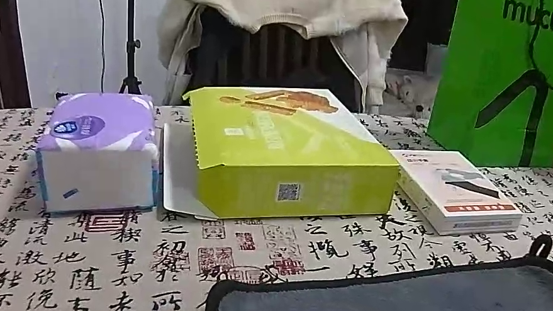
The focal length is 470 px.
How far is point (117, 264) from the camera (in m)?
0.323
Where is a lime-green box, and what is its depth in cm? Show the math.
Pixel: (275, 153)
Opposite edges: (196, 152), (390, 152)
Size in the image = 390 − 196 = 194 px
Physical size ≈ 16.8 cm
Depth = focal length × physical size / size in the image = 470 × 16.8 / 194 = 40.7 cm
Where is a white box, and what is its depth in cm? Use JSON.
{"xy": [453, 196], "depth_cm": 41.1}
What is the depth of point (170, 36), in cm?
116.7
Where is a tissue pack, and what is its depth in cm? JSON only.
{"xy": [97, 150], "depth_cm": 34.5}
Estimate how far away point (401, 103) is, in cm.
272.4
